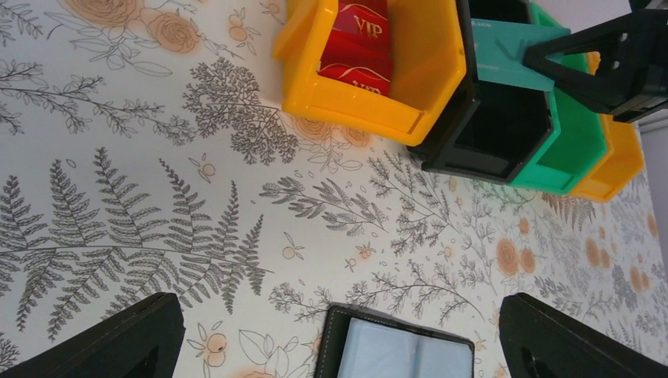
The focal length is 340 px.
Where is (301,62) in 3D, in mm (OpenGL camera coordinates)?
(-20, 74, -201)

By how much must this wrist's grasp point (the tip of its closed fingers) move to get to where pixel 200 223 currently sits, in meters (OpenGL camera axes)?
(-0.081, 0.014, -0.103)

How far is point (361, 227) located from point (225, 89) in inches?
5.47

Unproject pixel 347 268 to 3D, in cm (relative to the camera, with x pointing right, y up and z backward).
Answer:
(0.9, -5.9, -24.8)

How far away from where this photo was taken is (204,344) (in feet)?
0.61

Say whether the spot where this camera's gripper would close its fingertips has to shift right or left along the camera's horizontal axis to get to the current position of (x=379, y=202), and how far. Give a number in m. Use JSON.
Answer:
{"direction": "right", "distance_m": 0.034}

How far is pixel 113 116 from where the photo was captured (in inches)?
7.29

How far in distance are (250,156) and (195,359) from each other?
12.3cm

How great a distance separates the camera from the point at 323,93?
217 mm

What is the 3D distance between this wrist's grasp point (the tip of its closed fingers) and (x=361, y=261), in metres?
0.16

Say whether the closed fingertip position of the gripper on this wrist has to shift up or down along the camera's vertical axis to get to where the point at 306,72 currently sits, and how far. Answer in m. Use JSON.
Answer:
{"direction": "up", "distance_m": 0.103}

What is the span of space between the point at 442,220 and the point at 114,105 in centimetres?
26.7

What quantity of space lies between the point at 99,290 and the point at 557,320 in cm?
19.0

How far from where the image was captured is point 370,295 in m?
0.25

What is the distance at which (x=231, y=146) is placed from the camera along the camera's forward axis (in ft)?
0.72

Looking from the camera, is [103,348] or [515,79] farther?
[515,79]

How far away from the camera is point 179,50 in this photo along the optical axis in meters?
0.21

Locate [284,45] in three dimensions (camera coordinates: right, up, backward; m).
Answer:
(-0.035, 0.099, -0.237)

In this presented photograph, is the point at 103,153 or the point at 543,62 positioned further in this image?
the point at 543,62

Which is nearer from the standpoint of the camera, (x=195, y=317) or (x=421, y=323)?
(x=195, y=317)

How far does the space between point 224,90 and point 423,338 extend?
0.24m

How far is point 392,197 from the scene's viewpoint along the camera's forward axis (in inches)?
11.33

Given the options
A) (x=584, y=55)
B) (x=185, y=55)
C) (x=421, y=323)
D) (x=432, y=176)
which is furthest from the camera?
(x=584, y=55)

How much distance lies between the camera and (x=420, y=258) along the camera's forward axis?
0.953 ft

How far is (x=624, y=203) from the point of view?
0.59 meters

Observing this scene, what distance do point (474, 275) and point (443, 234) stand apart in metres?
0.05

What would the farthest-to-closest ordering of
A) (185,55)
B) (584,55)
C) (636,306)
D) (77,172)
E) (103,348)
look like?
(636,306) → (584,55) → (185,55) → (77,172) → (103,348)
